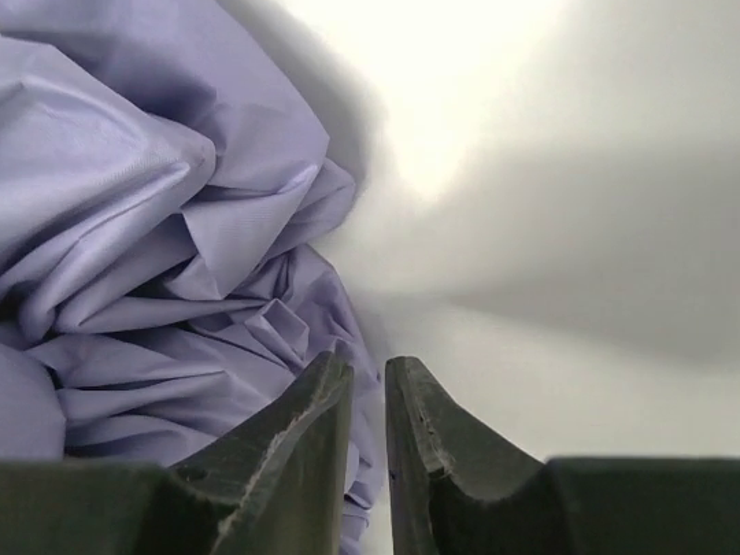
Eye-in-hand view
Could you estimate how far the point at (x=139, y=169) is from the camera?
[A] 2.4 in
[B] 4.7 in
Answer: B
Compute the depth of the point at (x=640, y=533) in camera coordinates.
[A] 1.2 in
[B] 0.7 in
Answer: A
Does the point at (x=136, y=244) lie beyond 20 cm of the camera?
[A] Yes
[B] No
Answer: B
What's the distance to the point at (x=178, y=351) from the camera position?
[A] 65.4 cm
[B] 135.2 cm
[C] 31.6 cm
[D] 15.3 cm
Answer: D
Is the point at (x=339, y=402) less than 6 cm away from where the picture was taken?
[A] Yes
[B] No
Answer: B
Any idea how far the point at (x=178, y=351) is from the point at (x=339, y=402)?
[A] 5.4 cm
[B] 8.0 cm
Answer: A
